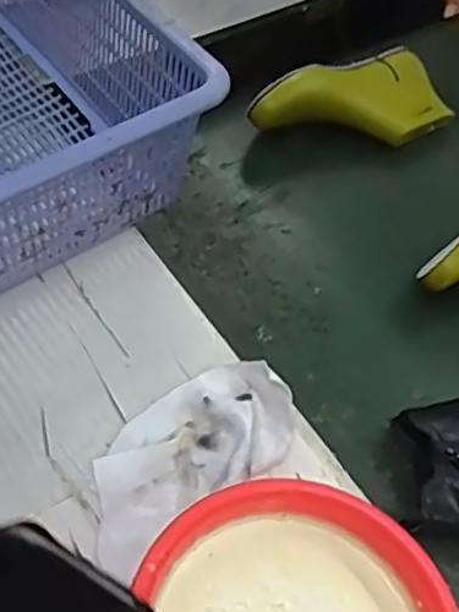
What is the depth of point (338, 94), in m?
0.740
